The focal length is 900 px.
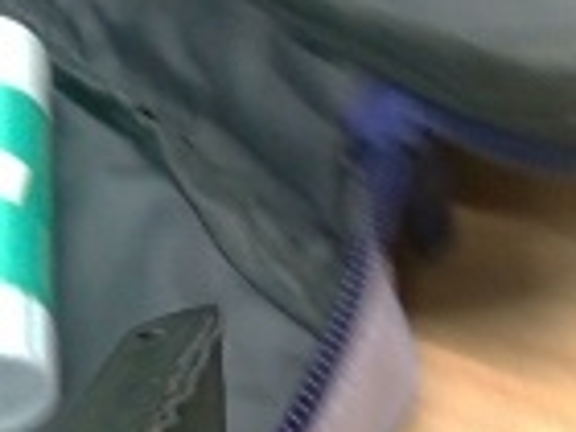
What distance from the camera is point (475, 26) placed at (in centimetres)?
15.8

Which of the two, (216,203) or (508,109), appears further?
(216,203)

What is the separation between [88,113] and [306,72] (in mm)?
71

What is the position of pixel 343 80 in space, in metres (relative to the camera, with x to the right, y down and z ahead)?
(0.011, -0.024, 0.165)

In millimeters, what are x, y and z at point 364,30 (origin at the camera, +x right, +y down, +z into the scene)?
(14, -32, 161)

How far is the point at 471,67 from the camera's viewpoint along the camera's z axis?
0.148m

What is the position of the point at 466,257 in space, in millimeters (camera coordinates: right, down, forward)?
(36, 8, 178)

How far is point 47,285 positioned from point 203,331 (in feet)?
0.270

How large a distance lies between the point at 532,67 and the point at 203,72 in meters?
0.079

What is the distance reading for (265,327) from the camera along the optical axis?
163mm

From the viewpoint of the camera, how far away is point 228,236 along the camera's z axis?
0.181 meters

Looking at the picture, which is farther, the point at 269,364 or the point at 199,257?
the point at 199,257

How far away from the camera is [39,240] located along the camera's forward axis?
0.576 feet

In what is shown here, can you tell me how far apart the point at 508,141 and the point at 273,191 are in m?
0.052

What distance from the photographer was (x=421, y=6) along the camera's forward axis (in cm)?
16.4

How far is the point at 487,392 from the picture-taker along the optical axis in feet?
0.507

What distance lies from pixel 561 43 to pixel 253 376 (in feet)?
0.258

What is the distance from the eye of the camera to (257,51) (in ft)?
0.609

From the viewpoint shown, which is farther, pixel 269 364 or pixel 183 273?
pixel 183 273

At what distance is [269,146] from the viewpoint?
0.184 m

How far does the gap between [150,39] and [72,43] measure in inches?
1.22
